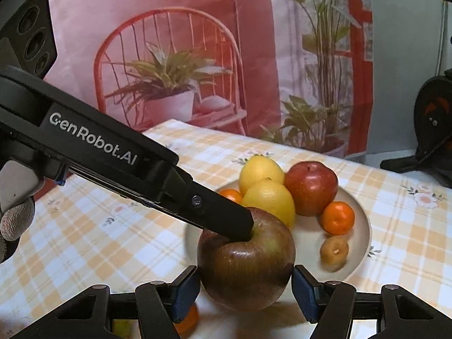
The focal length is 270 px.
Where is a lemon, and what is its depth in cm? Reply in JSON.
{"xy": [268, 195], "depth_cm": 25.5}
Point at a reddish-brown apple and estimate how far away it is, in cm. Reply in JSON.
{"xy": [312, 184], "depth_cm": 27.1}
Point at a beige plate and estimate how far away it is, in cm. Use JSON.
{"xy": [308, 232], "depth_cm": 28.5}
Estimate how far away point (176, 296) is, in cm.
9.6
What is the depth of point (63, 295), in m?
0.250
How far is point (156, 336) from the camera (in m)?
0.062
